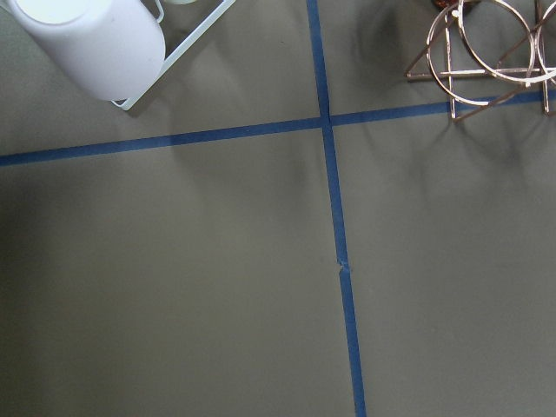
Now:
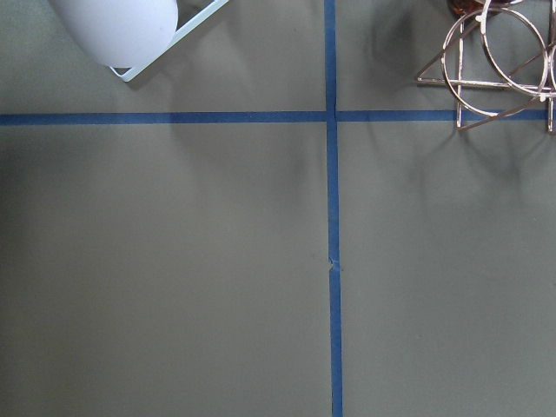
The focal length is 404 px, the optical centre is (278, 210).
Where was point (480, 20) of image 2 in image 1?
[457, 15]
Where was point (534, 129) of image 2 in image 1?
[530, 111]
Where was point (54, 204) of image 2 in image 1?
[69, 234]
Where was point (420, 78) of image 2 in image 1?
[409, 74]
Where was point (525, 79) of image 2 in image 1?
[516, 62]
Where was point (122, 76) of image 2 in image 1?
[121, 105]
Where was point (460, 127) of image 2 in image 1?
[454, 118]
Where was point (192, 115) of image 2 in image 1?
[191, 136]
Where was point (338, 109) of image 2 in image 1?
[332, 113]
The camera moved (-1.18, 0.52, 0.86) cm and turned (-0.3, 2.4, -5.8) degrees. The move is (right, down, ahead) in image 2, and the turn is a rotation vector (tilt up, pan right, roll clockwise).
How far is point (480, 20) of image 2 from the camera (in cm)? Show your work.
Same point in image 1: (457, 15)
Lens distortion: small
With the camera's turn undone = (457, 15) rotated by (0.3, -2.4, 5.8) degrees = (456, 34)
Disparity in x = 456 - 480 = -24 px
Pixels from centre = 456 - 278 = 178 px
Depth = (focal length * move right - pixels from centre * move ahead) / disparity = (404 * (-1.18) - 178 * 0.86) / (-24) = (-476.72 - 153.08) / (-24) = -629.8 / (-24) = 26.2 cm
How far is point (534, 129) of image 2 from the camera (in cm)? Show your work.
Same point in image 1: (530, 111)
Lens distortion: small
With the camera's turn undone = (530, 111) rotated by (0.3, -2.4, 5.8) degrees = (516, 136)
Disparity in x = 516 - 534 = -18 px
Pixels from centre = 516 - 278 = 238 px
Depth = (focal length * move right - pixels from centre * move ahead) / disparity = (404 * (-1.18) - 238 * 0.86) / (-18) = (-476.72 - 204.68) / (-18) = -681.4 / (-18) = 37.9 cm
